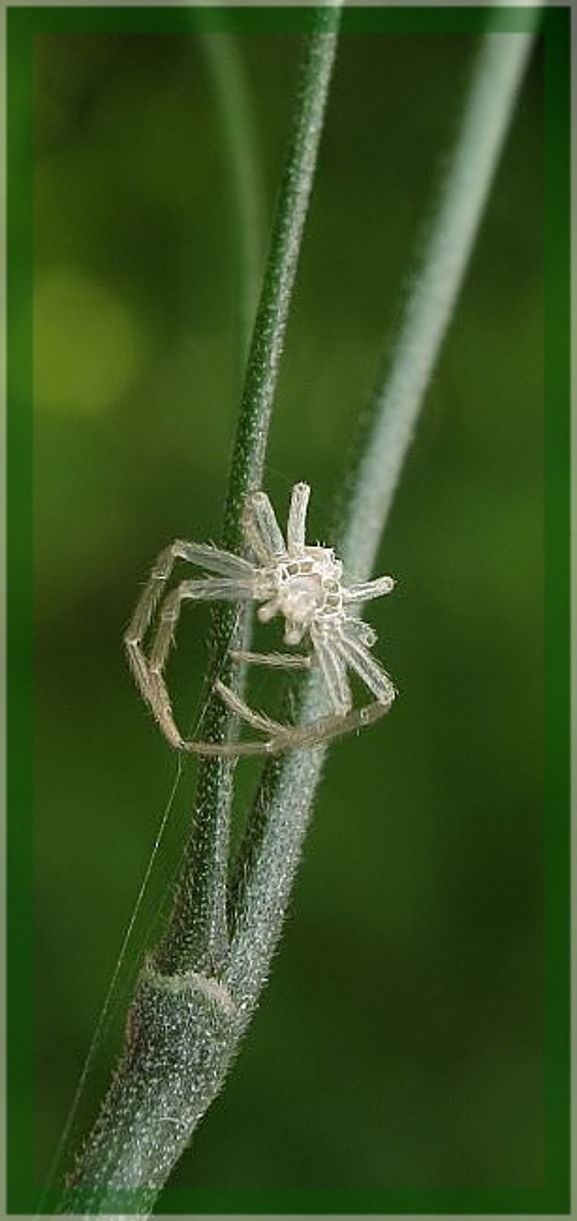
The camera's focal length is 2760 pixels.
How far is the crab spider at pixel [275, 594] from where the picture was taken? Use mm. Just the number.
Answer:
145
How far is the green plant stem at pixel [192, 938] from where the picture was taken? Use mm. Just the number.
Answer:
110
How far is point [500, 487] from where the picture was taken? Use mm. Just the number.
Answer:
208
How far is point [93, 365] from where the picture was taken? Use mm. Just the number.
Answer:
208
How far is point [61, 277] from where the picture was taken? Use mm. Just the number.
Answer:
208
